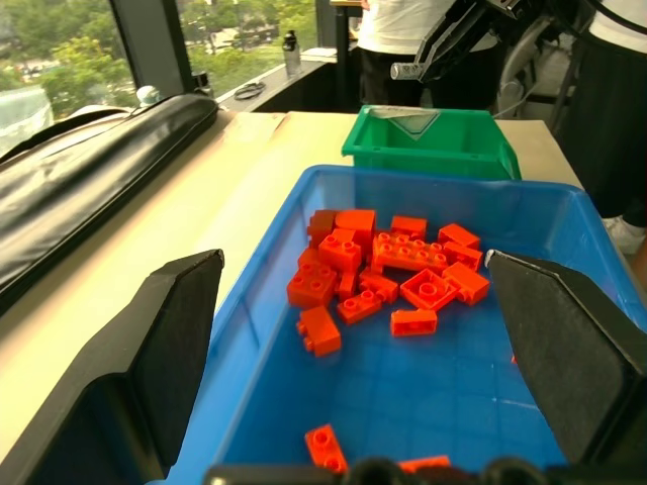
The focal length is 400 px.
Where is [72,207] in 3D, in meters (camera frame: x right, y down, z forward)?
(-0.242, -0.036, 0.383)

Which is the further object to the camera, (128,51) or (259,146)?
(128,51)

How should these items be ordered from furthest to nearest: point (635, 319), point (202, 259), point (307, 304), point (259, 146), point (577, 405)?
point (259, 146), point (307, 304), point (635, 319), point (202, 259), point (577, 405)

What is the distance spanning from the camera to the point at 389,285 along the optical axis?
294 mm

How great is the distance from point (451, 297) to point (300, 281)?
11.0 cm

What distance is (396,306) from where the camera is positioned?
29.4 centimetres

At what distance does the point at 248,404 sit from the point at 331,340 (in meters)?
0.064

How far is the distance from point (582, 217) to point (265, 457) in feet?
0.876

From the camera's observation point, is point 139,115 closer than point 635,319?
No

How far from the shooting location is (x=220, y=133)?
22.83 inches

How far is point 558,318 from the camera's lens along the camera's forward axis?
0.073m

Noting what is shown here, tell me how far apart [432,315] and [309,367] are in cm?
8.9

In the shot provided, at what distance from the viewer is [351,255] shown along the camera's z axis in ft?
0.978

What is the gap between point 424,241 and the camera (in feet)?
1.149

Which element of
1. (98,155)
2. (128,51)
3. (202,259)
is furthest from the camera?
(128,51)

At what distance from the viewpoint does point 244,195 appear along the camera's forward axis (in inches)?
17.36

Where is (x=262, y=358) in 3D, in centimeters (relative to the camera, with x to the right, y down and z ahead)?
(-4.0, 7.5, 26.2)

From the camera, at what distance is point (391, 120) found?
443 millimetres

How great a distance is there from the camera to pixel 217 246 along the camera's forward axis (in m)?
0.365

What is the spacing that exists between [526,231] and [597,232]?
0.076m

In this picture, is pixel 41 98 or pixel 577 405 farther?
pixel 41 98

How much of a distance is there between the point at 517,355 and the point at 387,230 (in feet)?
0.882

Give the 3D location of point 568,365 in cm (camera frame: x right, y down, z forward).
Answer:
(4.3, 2.1, 7.0)
